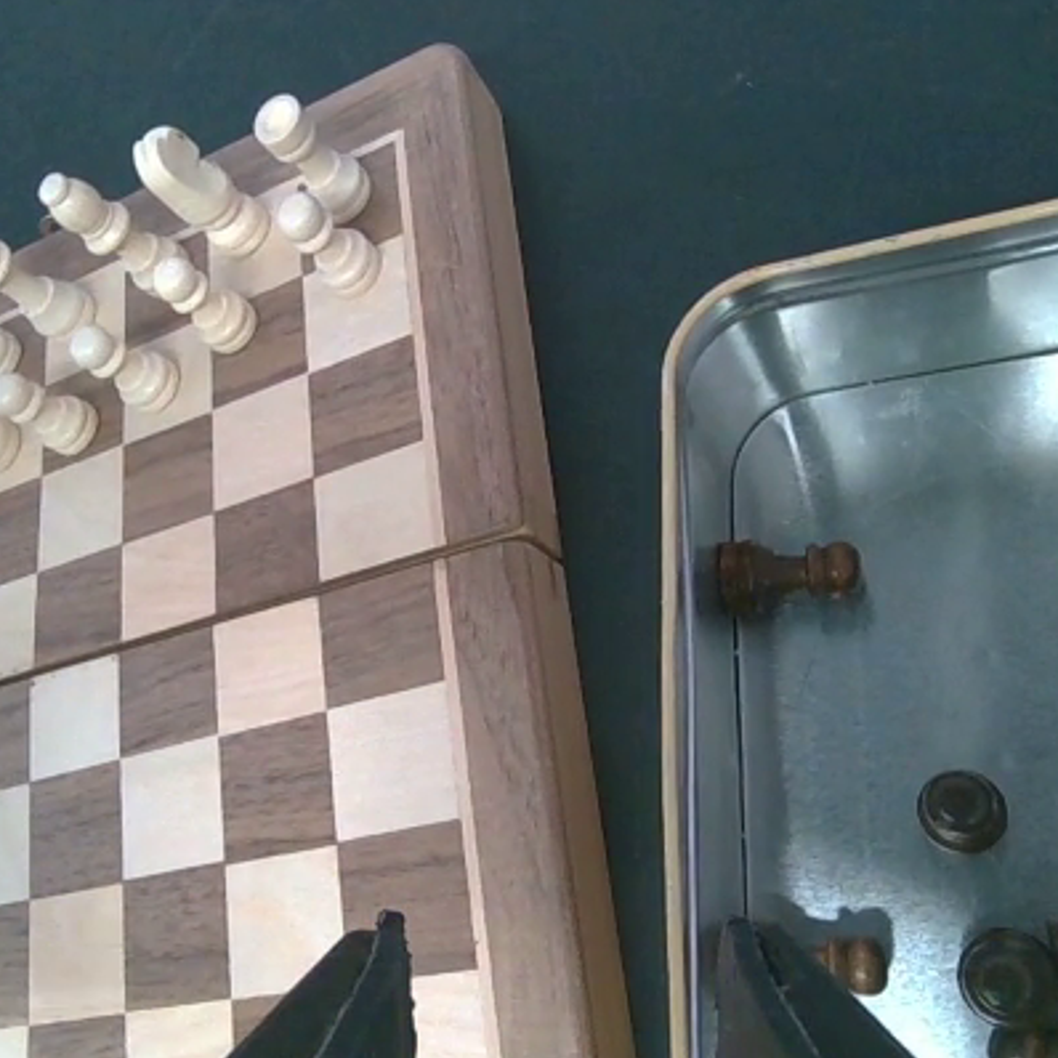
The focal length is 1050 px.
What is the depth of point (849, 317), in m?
0.199
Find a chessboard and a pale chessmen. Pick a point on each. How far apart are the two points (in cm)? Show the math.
Chessboard: at (86, 735), depth ≈ 26.4 cm
Pale chessmen: at (336, 176), depth ≈ 26.3 cm
Offset across the image ≈ 15.5 cm
Depth offset = 26.4 - 26.3 = 0.1 cm
Distance = sqrt(offset across the image^2 + depth offset^2) = sqrt(15.5^2 + 0.1^2) = 15.5 cm
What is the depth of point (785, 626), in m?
0.221
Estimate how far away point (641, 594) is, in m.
0.240
